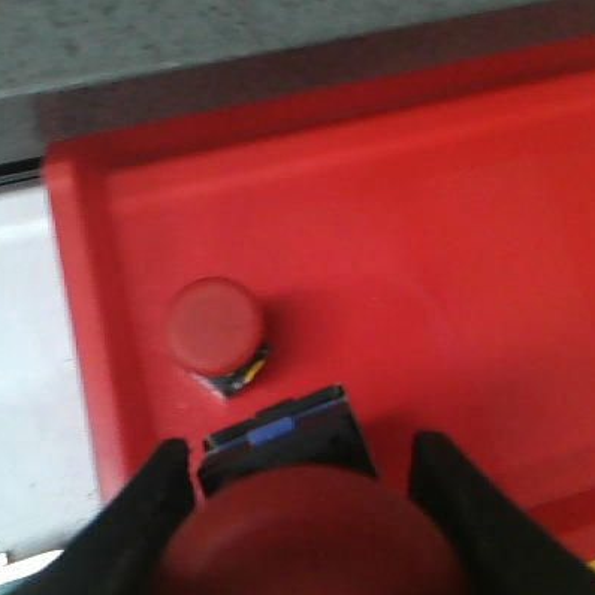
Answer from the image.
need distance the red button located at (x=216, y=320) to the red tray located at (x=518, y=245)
around 181 millimetres
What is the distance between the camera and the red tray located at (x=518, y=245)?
around 383 millimetres
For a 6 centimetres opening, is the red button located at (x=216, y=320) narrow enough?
yes
